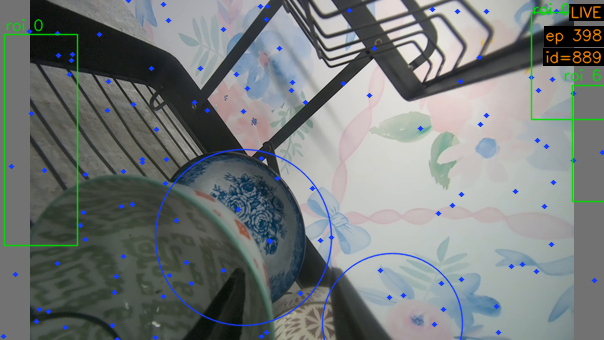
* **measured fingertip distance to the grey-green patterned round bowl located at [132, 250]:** 9.9 cm
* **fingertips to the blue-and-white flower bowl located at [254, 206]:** 10.0 cm
